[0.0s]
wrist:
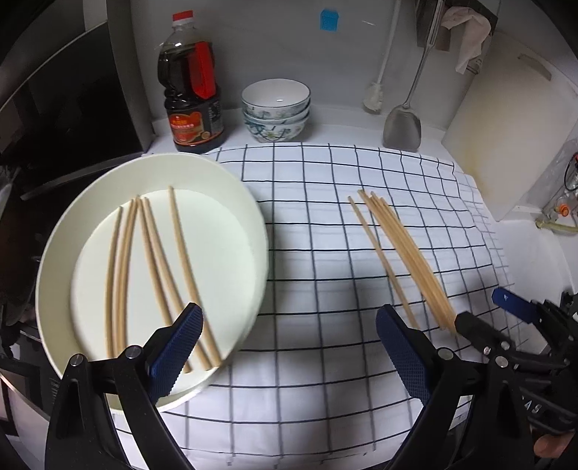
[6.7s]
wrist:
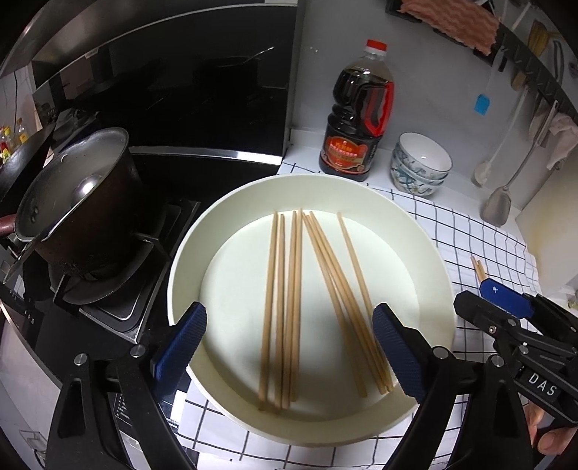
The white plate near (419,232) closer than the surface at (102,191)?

Nope

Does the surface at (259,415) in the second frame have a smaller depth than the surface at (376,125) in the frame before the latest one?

Yep

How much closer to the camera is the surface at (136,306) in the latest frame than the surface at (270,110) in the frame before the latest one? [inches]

3.1

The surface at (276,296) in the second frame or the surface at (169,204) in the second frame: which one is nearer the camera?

surface at (276,296) in the second frame

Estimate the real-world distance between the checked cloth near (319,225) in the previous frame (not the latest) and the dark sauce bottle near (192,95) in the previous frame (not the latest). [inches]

11.2

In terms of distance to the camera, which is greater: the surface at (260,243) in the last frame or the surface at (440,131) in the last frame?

surface at (440,131) in the last frame

